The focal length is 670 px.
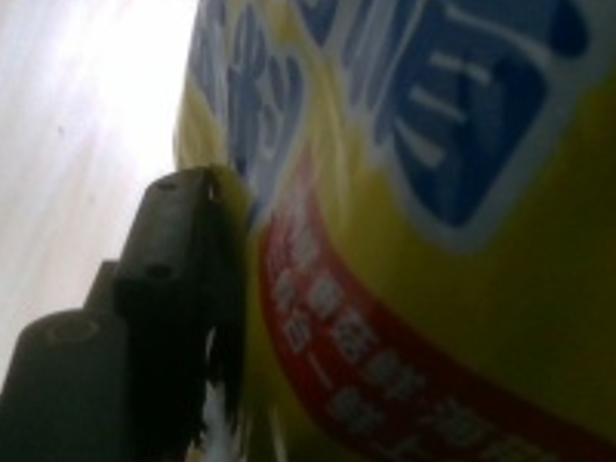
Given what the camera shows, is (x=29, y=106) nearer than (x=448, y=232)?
No

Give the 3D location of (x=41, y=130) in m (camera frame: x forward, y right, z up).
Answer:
(0.250, -0.104, 0.039)

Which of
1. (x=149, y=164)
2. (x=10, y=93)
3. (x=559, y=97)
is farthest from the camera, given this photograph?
(x=149, y=164)

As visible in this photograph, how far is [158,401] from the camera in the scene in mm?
87

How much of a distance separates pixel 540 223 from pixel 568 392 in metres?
0.014

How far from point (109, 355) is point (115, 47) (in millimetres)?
227

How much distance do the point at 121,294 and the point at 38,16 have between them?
180 millimetres

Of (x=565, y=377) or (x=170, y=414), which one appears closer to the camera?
(x=565, y=377)

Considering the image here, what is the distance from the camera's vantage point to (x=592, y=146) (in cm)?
4.7

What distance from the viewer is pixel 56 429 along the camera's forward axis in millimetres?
61

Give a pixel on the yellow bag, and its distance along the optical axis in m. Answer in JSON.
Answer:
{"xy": [549, 118], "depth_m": 0.048}

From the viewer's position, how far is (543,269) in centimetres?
5.2

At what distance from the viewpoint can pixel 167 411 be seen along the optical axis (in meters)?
0.087

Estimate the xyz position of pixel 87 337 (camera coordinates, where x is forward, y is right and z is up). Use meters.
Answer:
(0.073, -0.025, -0.012)

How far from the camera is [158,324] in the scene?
83mm

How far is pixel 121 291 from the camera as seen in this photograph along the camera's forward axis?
0.083 meters

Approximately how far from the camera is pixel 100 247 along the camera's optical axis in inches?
12.34

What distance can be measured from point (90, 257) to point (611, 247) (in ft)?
0.948
